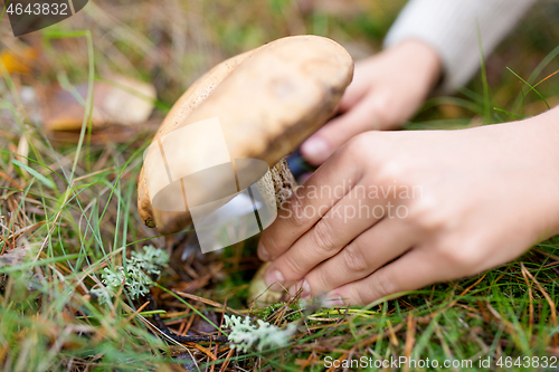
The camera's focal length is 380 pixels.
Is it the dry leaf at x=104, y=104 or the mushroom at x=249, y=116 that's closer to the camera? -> the mushroom
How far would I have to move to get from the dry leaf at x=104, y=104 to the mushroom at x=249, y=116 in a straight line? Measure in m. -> 0.238 metres
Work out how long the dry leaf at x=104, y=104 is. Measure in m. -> 0.100 metres
